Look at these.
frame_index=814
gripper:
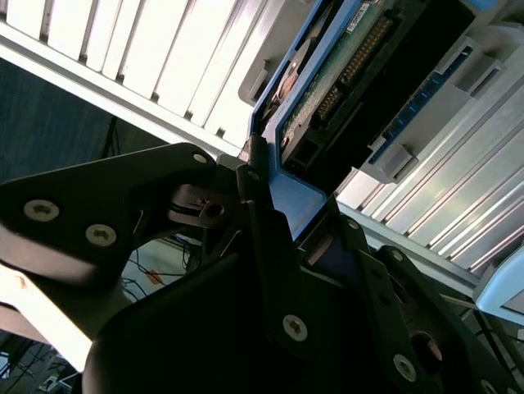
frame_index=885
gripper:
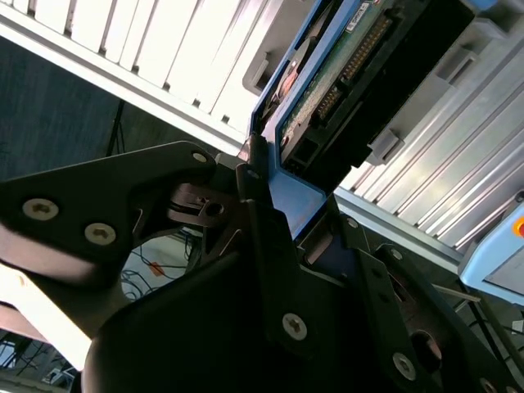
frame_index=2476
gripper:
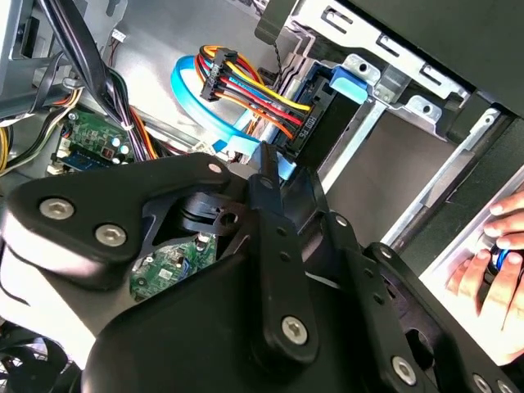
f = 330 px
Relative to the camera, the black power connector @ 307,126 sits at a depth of 14.8cm.
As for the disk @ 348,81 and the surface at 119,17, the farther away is the surface at 119,17.
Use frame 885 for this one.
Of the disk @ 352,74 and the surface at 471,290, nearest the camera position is the disk @ 352,74.
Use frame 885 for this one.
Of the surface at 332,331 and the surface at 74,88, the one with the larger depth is the surface at 74,88.
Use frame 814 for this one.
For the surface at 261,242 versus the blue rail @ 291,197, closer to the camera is the surface at 261,242.
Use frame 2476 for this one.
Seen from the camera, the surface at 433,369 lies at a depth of 8.7cm.
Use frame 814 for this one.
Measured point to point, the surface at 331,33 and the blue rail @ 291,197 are 7.3cm apart.
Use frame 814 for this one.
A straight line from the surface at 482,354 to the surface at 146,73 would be 35.2cm long.
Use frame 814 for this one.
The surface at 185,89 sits 34.4cm from the camera.
